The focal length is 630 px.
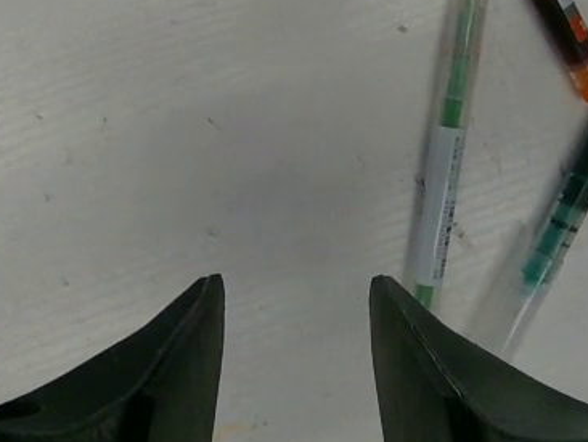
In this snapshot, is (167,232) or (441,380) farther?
(167,232)

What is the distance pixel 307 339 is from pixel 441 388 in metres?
0.125

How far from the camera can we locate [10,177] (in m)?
0.189

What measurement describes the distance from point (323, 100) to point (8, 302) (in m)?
0.117

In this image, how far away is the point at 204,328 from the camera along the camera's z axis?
116 mm

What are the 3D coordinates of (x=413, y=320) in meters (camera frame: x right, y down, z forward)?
(0.021, 0.017, 0.110)

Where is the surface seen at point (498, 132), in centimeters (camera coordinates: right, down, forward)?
(6.1, -2.6, 18.5)

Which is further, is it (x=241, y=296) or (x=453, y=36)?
(x=241, y=296)

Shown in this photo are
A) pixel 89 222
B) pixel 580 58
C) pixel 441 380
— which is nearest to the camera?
pixel 441 380

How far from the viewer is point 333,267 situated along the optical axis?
197 mm

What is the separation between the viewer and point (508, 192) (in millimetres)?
190

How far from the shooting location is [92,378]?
0.276ft

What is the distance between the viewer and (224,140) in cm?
18.6

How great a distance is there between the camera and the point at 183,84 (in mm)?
181

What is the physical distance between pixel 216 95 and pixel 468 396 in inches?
5.01

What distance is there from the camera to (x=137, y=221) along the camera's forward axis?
0.633ft

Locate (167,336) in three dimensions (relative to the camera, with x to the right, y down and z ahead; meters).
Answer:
(-0.020, 0.018, 0.101)

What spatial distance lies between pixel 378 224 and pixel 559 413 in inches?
4.89

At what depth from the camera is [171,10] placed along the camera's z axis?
0.175 meters

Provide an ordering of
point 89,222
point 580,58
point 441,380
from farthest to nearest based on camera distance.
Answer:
point 89,222
point 580,58
point 441,380

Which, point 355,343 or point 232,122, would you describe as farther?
point 355,343

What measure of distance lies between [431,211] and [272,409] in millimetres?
83

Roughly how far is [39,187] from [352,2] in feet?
0.352
